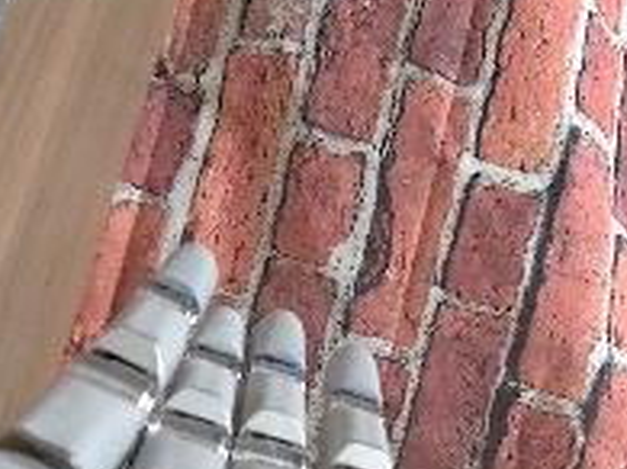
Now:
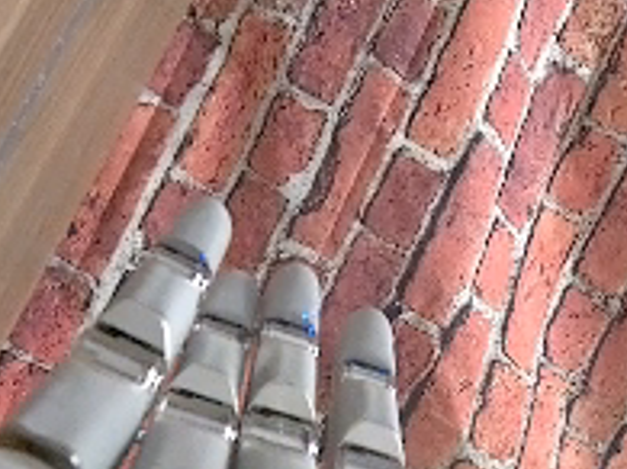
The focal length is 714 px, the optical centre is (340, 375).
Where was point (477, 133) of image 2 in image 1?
[572, 129]
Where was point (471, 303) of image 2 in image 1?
[611, 359]
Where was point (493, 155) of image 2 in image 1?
[597, 154]
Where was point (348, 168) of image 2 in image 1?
[408, 219]
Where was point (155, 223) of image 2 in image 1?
hidden
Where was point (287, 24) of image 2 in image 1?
[289, 51]
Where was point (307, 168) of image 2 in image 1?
[353, 233]
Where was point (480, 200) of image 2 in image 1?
[595, 218]
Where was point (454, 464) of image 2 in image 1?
out of view
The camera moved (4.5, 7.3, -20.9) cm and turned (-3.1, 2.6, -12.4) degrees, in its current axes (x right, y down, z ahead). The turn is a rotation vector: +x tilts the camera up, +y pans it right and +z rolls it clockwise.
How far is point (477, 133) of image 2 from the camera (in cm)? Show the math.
Match in image 1: (572, 129)
Lens distortion: small, but non-square pixels can throw off triangulation
Depth by eye ≈ 75.9 cm
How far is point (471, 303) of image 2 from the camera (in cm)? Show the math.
Match in image 1: (611, 359)
Lens distortion: small
Corrected for the turn = (611, 359) rotated by (3.1, -2.6, 12.4) degrees = (576, 375)
Disparity in x = 576 - 471 = 105 px
Pixels from centre = 576 - 340 = 236 px
Depth = (focal length · move right - pixels from centre · move ahead) / disparity = (714 · 4.5 - 236 · (-20.9)) / 105 = (3213 - (-4932.4)) / 105 = 8145.4 / 105 = 77.6 cm
